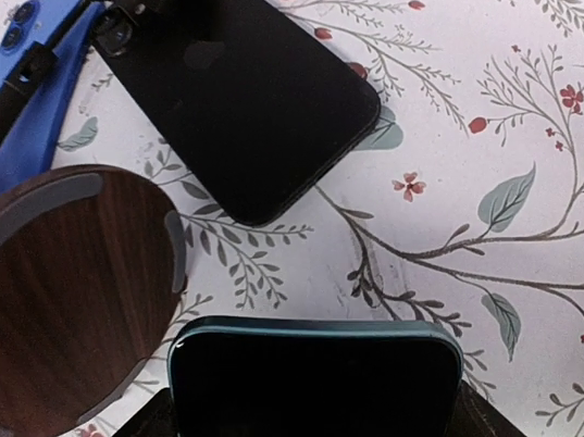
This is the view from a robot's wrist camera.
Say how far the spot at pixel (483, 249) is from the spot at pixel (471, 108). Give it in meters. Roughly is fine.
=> 0.05 m.
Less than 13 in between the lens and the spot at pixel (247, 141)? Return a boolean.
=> True
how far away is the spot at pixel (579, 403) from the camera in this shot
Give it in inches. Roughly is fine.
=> 4 in.
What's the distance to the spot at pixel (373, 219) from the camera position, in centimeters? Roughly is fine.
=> 13 cm.
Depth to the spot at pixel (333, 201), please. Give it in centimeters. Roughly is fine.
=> 13 cm.
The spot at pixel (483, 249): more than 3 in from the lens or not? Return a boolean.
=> True
